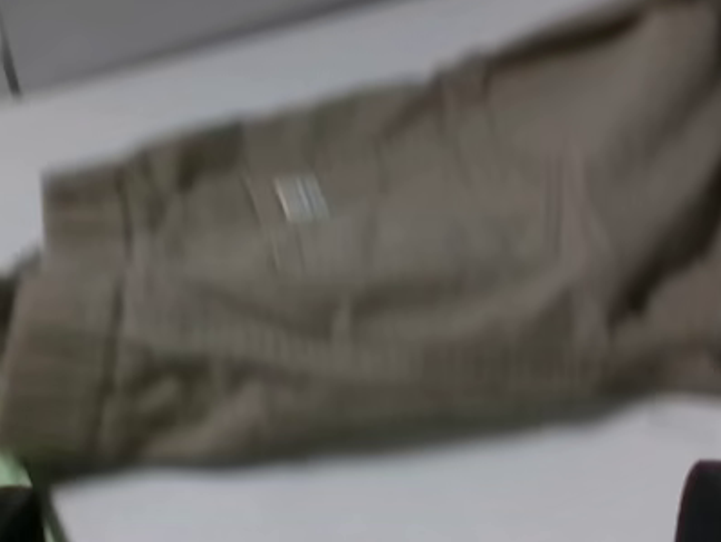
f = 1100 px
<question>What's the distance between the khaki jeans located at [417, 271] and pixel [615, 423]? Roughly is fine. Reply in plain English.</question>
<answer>Between the khaki jeans located at [417, 271] and pixel [615, 423], the distance is 11cm.</answer>
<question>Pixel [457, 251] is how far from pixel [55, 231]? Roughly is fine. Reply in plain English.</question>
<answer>The straight-line distance between pixel [55, 231] and pixel [457, 251] is 19cm.</answer>
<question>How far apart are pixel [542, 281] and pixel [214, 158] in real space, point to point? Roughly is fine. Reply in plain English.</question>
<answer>The estimated distance from pixel [214, 158] to pixel [542, 281] is 19cm.</answer>
